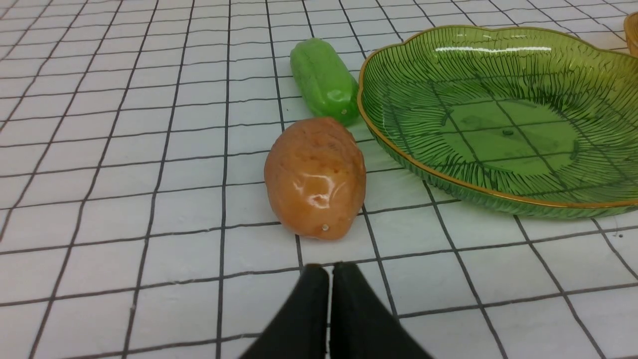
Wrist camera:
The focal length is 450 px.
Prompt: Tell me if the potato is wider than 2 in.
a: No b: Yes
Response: b: Yes

